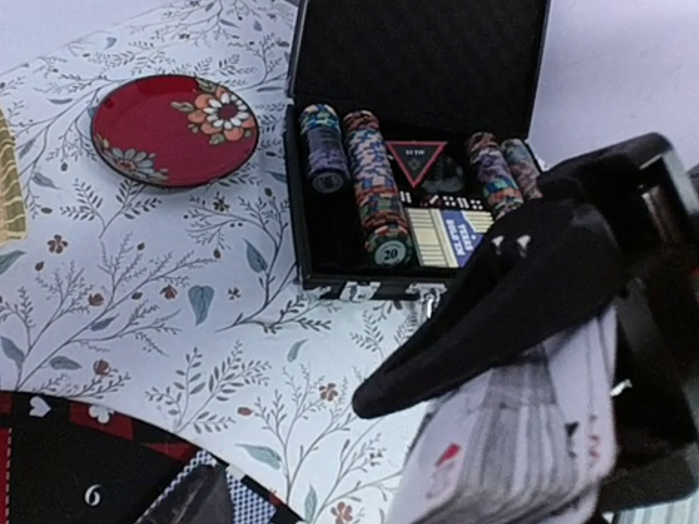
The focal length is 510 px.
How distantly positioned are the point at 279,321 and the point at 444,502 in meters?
0.313

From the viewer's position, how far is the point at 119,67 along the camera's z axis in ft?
1.590

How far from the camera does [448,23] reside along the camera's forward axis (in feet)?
1.638

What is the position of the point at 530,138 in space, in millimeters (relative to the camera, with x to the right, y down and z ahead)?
(254, -172, 664)

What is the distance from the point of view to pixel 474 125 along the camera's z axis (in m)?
0.549

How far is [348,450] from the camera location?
1.093 feet

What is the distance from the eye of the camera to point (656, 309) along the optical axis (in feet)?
0.343

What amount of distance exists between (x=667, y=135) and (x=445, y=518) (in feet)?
2.124

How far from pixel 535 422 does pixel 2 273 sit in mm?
376

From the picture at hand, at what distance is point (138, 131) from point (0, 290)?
0.194 m

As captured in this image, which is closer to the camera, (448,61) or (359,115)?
(359,115)

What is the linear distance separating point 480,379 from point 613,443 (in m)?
0.043

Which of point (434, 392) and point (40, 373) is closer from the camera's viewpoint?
point (434, 392)

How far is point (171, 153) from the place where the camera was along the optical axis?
0.427 meters

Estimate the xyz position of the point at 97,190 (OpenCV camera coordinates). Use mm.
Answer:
(-214, -58, 389)

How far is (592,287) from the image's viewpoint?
10.6cm

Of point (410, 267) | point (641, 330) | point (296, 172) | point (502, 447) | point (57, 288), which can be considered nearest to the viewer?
point (502, 447)

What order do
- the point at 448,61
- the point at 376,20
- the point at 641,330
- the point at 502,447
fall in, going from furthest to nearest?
the point at 448,61 → the point at 376,20 → the point at 641,330 → the point at 502,447

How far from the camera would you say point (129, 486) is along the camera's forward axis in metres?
0.271

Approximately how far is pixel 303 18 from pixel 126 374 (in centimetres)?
35.8

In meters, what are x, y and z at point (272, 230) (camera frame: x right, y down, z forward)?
(-0.065, -0.026, 0.423)

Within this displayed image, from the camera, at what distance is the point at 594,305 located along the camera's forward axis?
10.7 cm

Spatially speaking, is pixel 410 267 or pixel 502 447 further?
pixel 410 267
